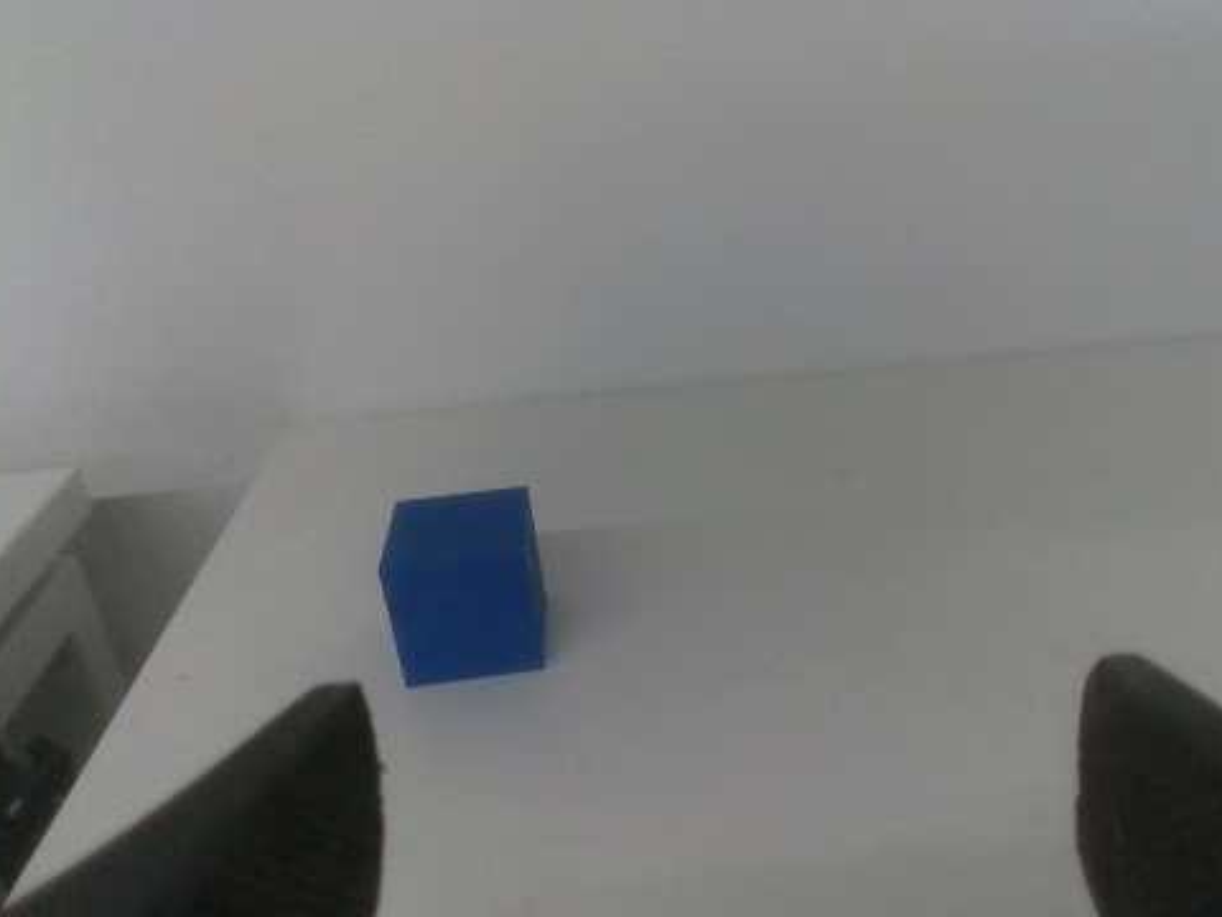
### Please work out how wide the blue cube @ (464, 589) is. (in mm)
54 millimeters

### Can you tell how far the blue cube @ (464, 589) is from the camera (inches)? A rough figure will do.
16 inches.

